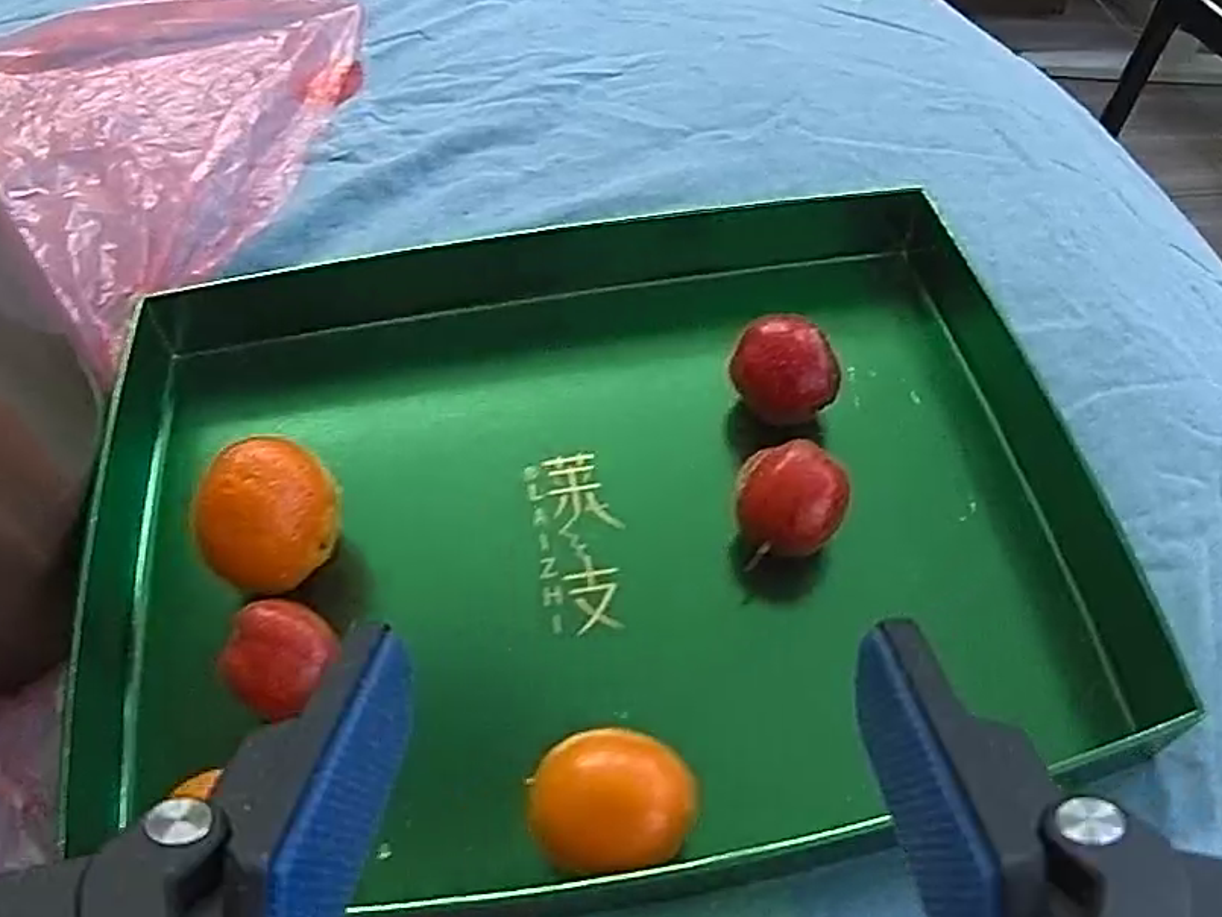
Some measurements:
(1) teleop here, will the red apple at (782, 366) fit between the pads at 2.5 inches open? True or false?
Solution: True
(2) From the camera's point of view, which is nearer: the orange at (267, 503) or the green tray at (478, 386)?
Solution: orange
